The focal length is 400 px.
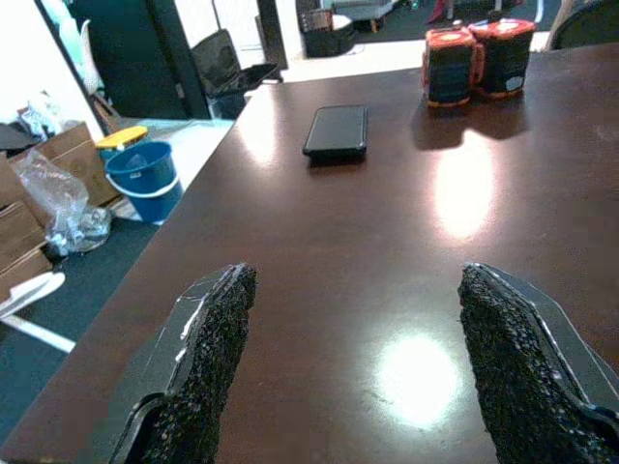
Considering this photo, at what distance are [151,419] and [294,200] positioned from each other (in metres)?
0.348

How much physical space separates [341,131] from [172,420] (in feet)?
1.490

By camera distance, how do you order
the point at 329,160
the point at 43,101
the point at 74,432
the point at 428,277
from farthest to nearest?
the point at 43,101 → the point at 329,160 → the point at 428,277 → the point at 74,432

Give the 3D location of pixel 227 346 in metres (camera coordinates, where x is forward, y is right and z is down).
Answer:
(0.091, -0.020, 0.026)

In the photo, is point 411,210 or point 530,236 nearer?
point 530,236

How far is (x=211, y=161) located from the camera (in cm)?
51.5

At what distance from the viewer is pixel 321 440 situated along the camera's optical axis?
8.09 inches

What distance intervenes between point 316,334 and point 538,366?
19.9cm

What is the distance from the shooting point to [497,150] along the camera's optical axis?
1.376 feet

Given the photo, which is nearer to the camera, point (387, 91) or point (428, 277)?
point (428, 277)

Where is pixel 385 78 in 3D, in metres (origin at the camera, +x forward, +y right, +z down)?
(0.665, 0.122, -0.263)

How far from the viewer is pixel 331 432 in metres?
0.208

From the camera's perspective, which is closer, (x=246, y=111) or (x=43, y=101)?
(x=246, y=111)

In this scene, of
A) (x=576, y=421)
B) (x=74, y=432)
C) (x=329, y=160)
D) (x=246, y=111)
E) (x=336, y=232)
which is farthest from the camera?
(x=246, y=111)

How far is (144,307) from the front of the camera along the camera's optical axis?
31.0cm

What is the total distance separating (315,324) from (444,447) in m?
0.107

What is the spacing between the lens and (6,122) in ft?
5.161

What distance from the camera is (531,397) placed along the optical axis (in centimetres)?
7.1

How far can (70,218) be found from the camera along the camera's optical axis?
159.8 centimetres

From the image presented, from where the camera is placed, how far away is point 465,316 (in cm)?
10.4

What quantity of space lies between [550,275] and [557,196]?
104 mm

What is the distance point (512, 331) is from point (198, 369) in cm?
6.2

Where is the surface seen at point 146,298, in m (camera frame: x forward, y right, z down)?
(0.318, -0.135, 0.052)
